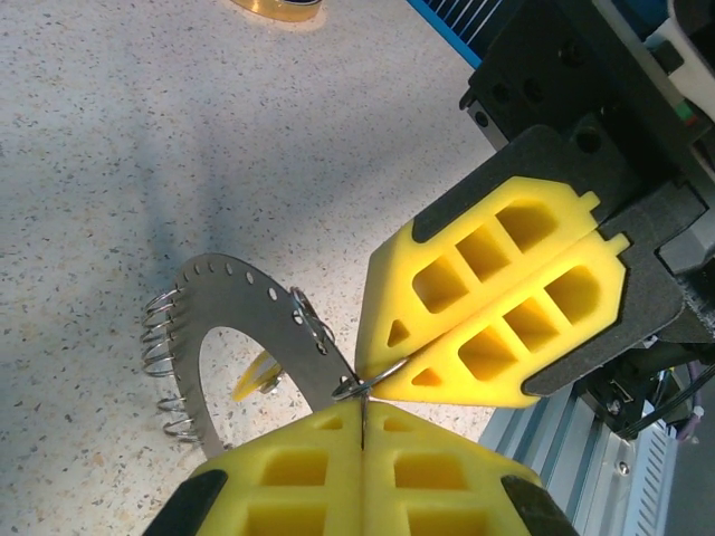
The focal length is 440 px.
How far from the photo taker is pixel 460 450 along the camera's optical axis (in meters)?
0.070

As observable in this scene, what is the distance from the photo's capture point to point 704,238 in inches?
3.62

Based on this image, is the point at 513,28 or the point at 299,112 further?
the point at 299,112

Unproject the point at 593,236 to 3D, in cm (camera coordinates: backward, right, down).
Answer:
(-9.3, 5.1, -0.7)

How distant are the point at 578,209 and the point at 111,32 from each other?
38.9cm

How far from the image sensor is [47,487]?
0.192 m

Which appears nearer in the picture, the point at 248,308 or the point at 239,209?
the point at 248,308

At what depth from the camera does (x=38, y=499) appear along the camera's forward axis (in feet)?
0.619

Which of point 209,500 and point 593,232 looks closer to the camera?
point 209,500

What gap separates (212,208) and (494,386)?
25.6 centimetres

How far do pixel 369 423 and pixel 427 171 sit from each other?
402 mm

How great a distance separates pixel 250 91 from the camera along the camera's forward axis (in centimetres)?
38.6

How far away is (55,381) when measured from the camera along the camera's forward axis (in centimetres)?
21.3

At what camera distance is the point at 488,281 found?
96 mm

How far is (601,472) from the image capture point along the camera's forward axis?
35.4 cm

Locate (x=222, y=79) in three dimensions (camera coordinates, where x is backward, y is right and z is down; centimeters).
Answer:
(-37.7, -11.7, -16.4)

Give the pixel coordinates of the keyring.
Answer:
(312, 321)

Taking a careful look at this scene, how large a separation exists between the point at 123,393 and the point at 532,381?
0.209 m
